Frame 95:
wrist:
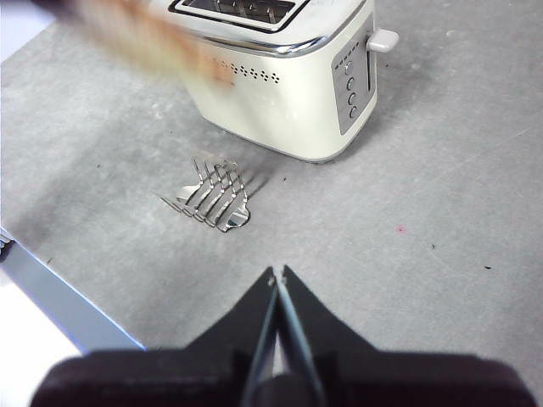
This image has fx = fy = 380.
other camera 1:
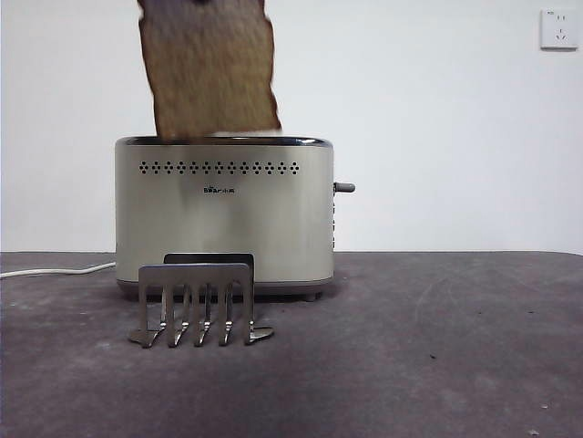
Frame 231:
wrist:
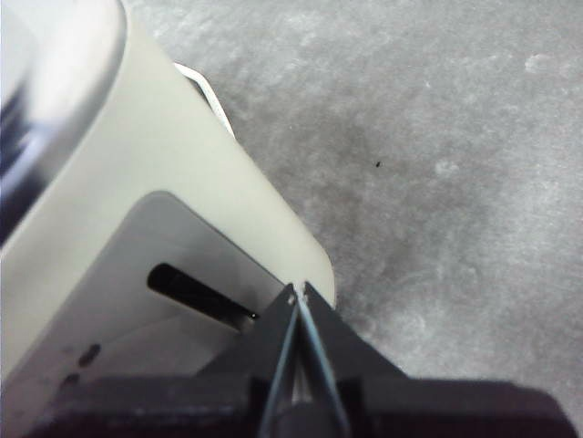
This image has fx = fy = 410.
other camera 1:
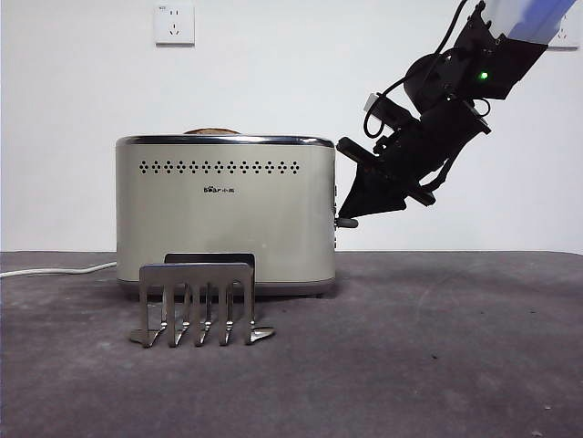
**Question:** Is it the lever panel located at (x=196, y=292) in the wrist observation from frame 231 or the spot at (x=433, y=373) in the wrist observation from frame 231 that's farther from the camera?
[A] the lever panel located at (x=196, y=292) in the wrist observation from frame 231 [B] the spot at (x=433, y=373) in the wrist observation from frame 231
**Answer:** [B]

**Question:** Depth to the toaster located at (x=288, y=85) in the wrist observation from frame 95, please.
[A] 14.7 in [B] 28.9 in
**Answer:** [A]

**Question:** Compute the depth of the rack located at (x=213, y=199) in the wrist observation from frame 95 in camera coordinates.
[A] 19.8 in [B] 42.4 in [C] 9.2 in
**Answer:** [A]

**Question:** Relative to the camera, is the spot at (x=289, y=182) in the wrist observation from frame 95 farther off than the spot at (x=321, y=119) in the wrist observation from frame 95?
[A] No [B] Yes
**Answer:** [B]

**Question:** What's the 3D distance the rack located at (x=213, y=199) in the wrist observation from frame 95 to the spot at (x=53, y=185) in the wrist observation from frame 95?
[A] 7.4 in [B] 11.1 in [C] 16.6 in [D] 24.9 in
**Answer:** [B]

